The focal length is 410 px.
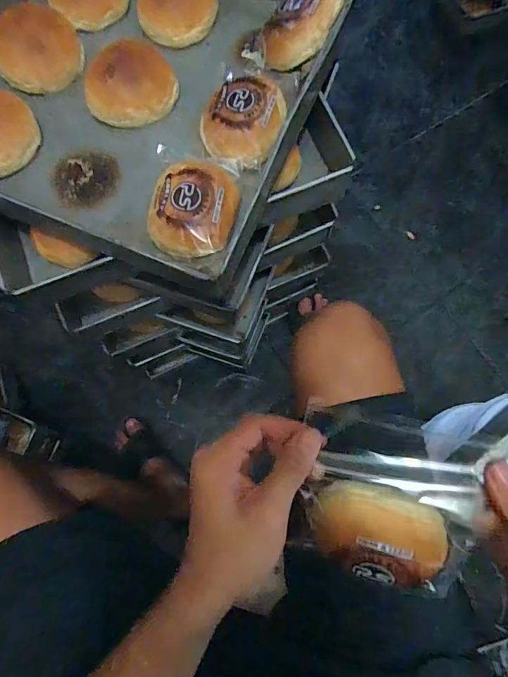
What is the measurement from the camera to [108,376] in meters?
0.955

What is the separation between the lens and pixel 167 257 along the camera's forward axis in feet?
1.418

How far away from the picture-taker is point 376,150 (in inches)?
44.29

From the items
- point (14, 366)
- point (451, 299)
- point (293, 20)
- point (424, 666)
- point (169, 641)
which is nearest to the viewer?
point (169, 641)

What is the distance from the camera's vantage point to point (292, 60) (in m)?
0.465

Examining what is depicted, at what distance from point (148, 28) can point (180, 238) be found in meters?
0.296

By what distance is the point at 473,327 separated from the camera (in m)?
0.970

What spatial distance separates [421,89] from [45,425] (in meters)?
1.342

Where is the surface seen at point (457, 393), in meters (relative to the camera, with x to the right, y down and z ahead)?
(0.478, 0.131, 0.965)

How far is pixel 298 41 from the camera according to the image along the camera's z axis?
1.496ft

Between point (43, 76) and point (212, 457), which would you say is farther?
point (43, 76)

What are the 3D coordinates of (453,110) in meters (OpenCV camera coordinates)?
(0.553, -0.628, 1.161)

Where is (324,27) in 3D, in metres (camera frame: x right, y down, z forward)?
(0.075, -0.329, 0.448)

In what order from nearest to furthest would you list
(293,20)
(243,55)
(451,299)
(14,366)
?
1. (293,20)
2. (243,55)
3. (14,366)
4. (451,299)

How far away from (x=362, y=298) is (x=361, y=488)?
0.767 meters

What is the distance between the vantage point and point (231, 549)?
0.821 ft

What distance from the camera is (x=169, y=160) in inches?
17.61

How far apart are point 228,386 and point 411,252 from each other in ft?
1.830

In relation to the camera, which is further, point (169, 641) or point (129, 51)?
point (129, 51)

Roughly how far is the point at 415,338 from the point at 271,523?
84.1cm

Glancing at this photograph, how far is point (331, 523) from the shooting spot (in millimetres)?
279

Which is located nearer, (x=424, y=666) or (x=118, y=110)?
(x=424, y=666)

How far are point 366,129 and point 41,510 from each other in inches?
45.66
